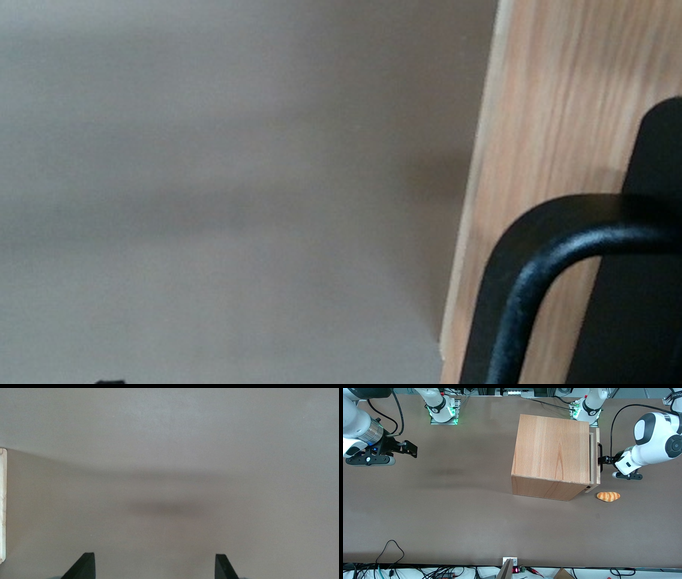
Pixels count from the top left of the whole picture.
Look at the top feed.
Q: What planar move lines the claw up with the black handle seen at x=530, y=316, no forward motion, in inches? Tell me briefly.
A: Roughly 2.1 inches to the right and 1.1 inches up.
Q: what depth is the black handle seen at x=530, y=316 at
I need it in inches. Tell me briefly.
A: I'd estimate 4.8 inches.
